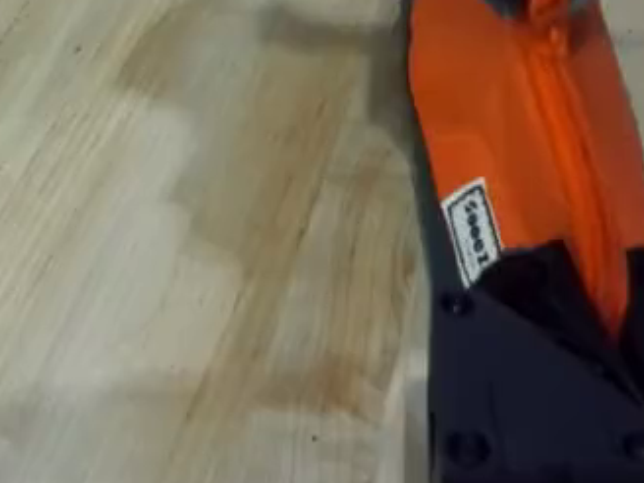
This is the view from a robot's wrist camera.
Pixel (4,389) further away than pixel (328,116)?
no

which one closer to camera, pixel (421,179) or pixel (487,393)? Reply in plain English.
Looking at pixel (421,179) and pixel (487,393), the camera sits closer to pixel (487,393).

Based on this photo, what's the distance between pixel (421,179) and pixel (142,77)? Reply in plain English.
The 3D distance between pixel (421,179) and pixel (142,77) comes to 0.138 meters.

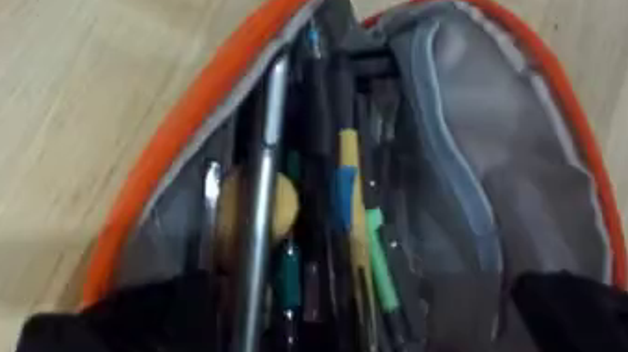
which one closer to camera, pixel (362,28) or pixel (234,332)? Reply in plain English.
Looking at pixel (362,28) and pixel (234,332), the camera sits closer to pixel (234,332).

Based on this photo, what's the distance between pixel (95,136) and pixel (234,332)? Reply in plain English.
The 3D distance between pixel (95,136) and pixel (234,332) comes to 0.105 meters.

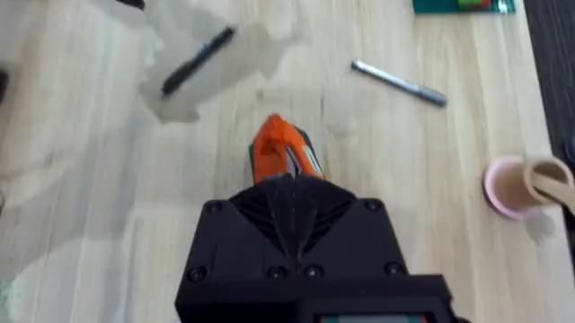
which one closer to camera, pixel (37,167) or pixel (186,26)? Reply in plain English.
Looking at pixel (37,167) and pixel (186,26), the camera sits closer to pixel (37,167).

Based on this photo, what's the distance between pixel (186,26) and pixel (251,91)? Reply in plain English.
The 3D distance between pixel (186,26) and pixel (251,91) comes to 0.134 meters.

